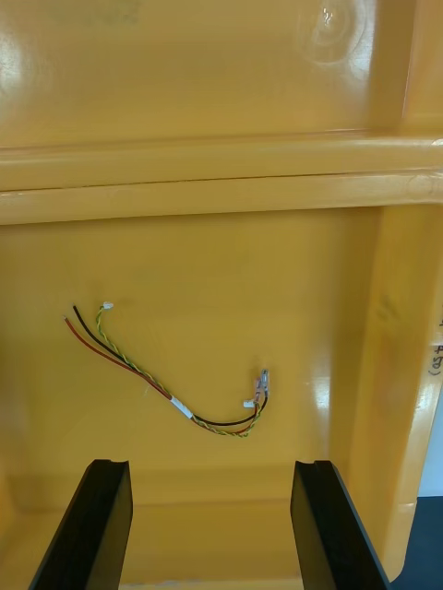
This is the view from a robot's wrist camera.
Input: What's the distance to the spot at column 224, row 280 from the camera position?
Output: 0.253 m
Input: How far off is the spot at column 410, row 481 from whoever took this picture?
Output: 0.247 m
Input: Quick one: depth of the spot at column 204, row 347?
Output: 0.272 m
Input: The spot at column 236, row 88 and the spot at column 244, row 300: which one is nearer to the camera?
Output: the spot at column 236, row 88
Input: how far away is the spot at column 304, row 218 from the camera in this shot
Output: 0.239 m
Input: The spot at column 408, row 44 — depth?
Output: 0.203 m
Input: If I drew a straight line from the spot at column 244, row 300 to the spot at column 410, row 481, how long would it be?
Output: 0.168 m
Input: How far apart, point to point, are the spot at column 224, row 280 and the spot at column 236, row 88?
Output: 0.118 m
